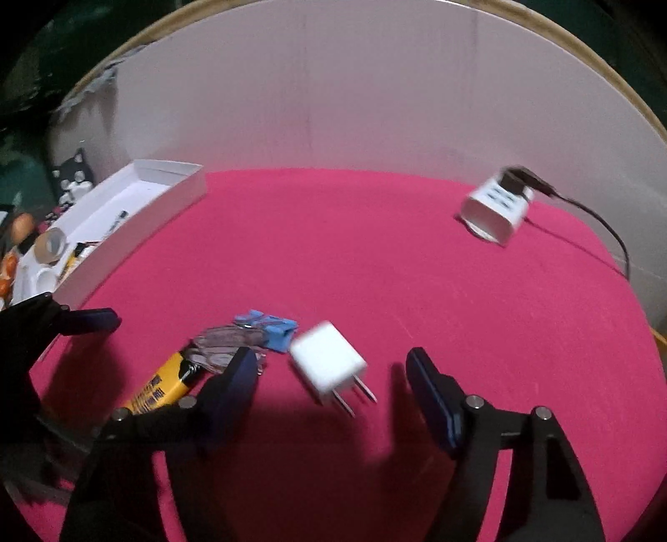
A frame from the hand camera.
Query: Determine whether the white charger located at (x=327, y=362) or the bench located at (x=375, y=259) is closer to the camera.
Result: the white charger
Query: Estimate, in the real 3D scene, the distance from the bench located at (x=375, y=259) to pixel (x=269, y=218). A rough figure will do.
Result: 4 inches
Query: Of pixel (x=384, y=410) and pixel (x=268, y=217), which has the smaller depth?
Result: pixel (x=384, y=410)
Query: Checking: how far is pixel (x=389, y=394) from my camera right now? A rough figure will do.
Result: 5 inches
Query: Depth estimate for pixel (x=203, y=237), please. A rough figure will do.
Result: 9 inches
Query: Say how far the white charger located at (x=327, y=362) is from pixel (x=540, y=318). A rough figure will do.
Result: 6 inches
